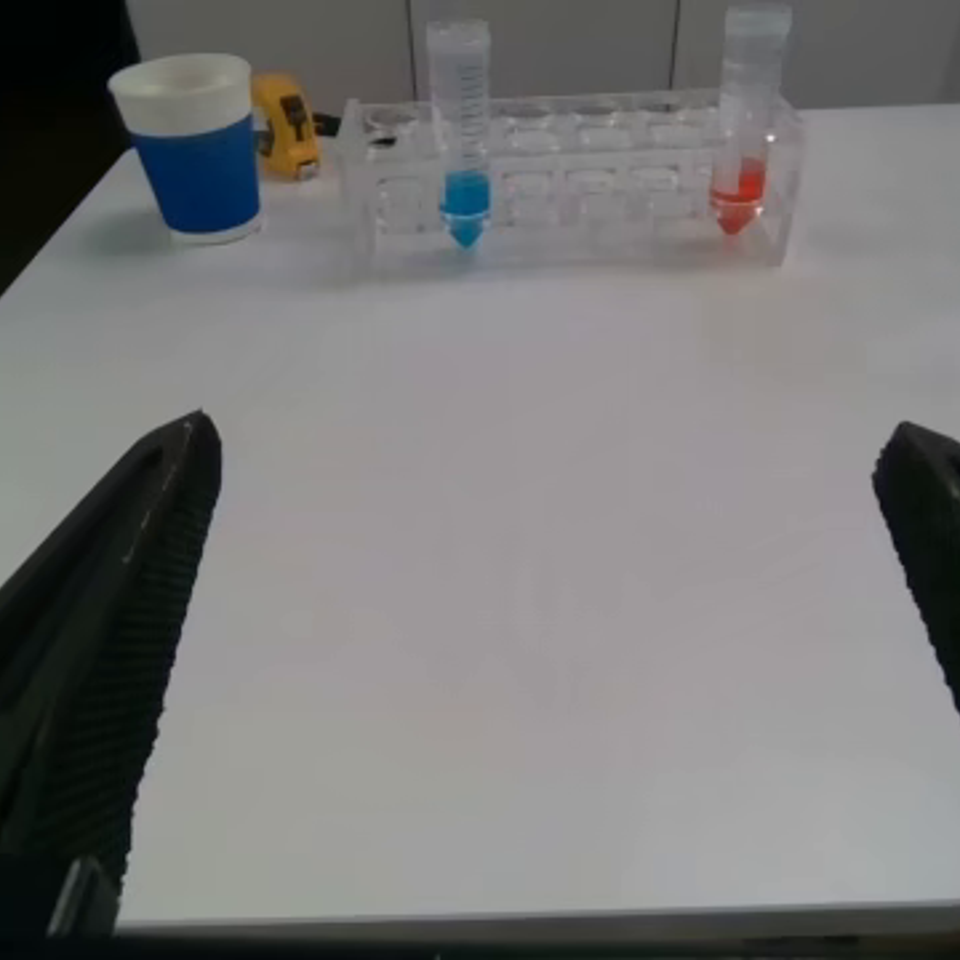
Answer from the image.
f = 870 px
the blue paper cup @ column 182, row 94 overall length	10.5 centimeters
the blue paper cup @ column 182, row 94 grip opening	6.2 centimeters
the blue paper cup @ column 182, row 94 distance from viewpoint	45.5 centimeters
